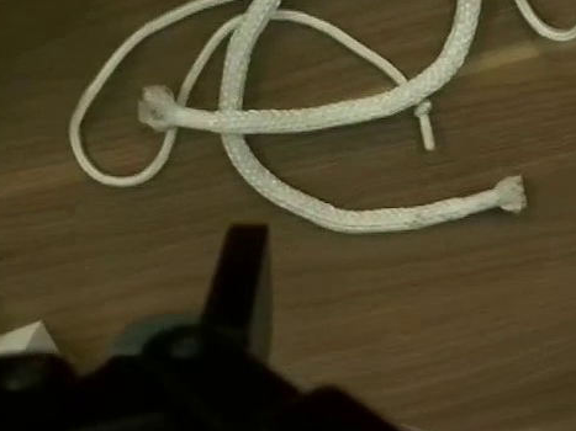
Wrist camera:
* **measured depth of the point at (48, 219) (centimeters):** 59.0
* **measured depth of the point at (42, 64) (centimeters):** 54.4
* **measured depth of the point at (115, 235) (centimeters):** 59.1
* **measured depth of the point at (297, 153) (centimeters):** 55.6
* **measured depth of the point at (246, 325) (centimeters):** 12.9
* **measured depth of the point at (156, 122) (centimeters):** 53.8
